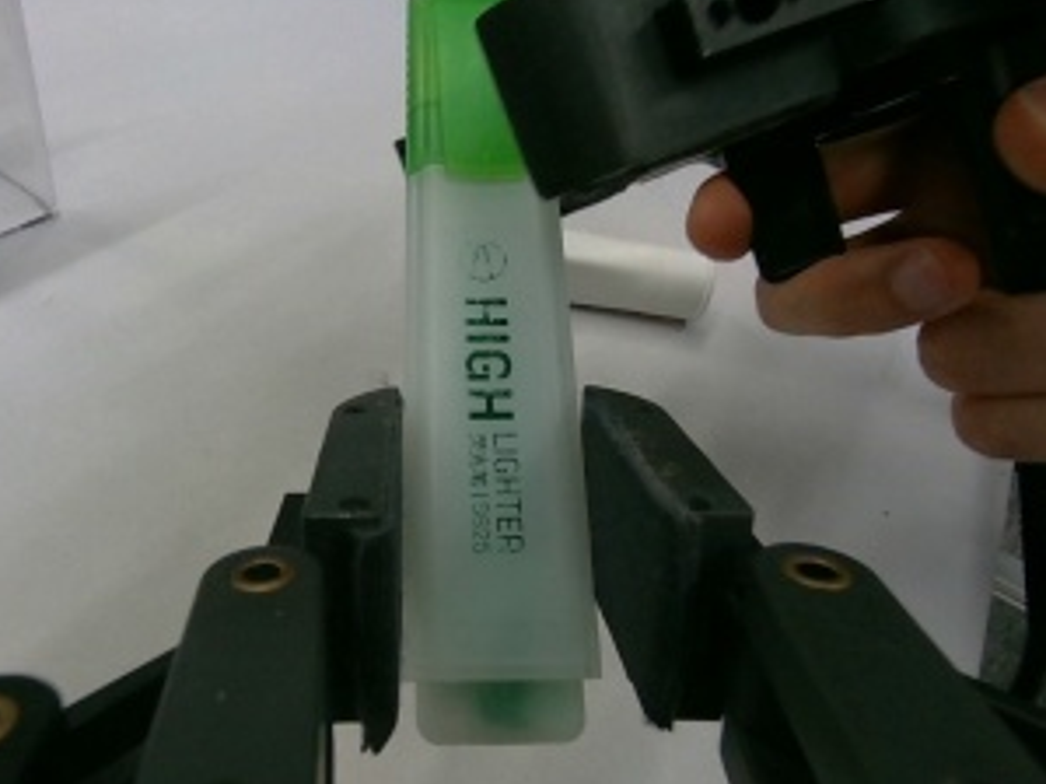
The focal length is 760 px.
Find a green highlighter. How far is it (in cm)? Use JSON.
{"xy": [498, 600], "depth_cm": 8.0}
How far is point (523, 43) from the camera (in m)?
0.091
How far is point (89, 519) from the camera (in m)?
0.180
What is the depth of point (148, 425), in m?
0.204
